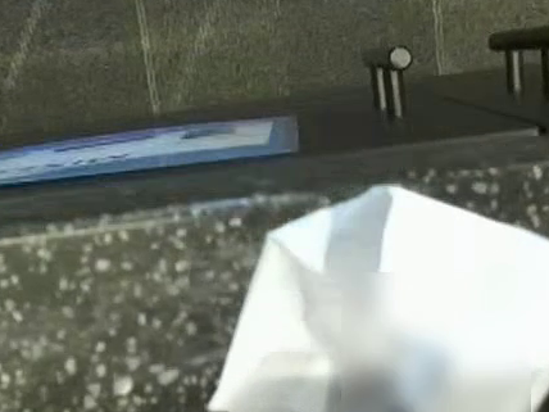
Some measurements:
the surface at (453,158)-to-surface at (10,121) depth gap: 86.1 centimeters.
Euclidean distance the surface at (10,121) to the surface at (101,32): 13.8 centimeters.
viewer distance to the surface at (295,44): 102.3 centimeters.
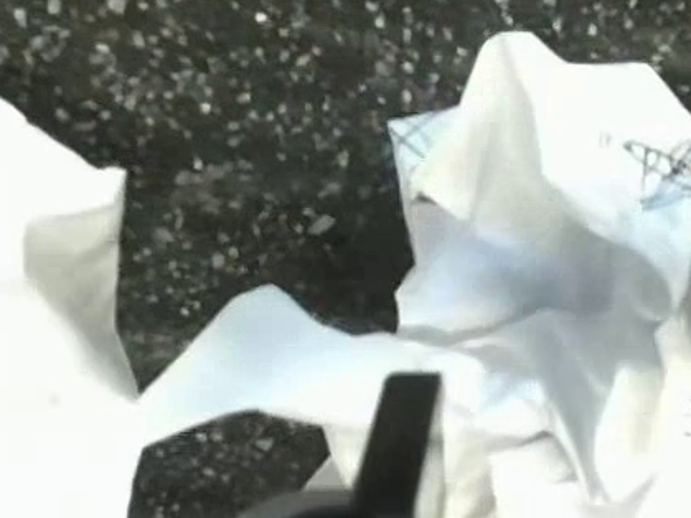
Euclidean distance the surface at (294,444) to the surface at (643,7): 12.2 centimeters.
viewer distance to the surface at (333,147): 23.2 centimeters.
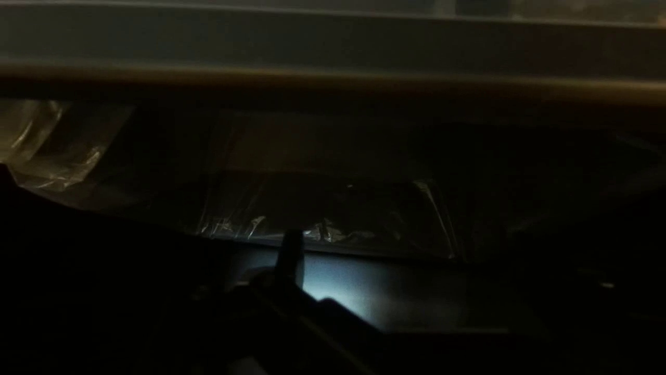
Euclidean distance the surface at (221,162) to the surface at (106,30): 39.9 centimeters.
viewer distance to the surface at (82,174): 28.4 centimeters.
